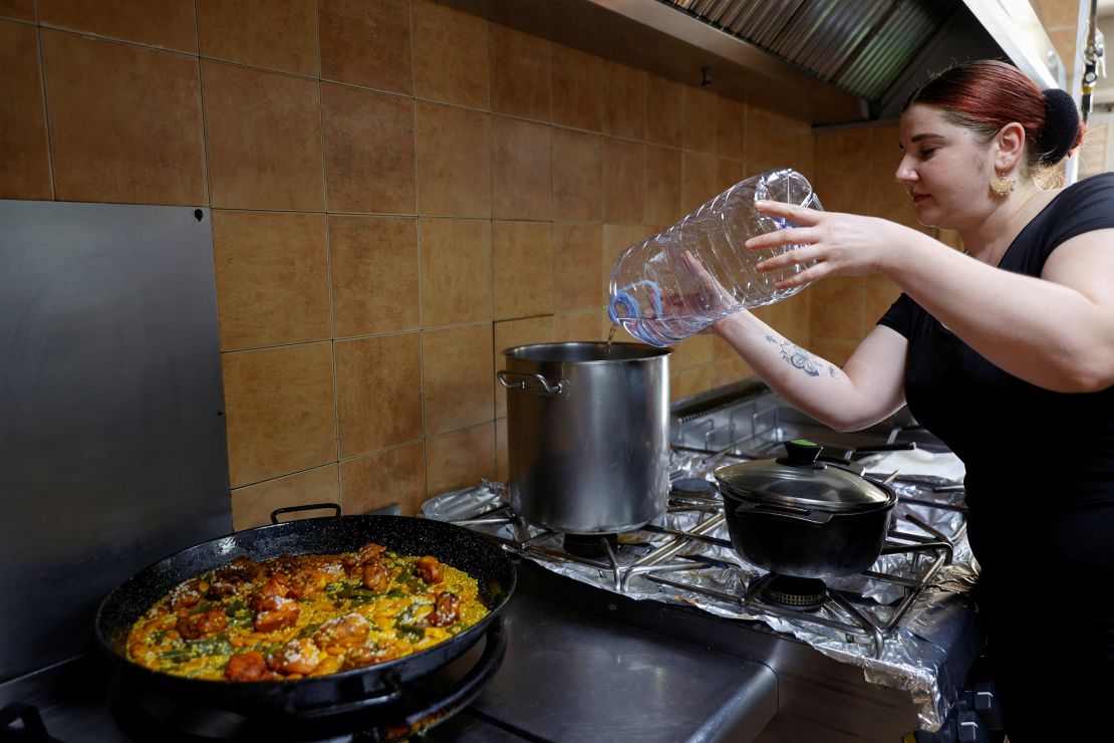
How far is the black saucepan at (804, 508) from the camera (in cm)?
106.5
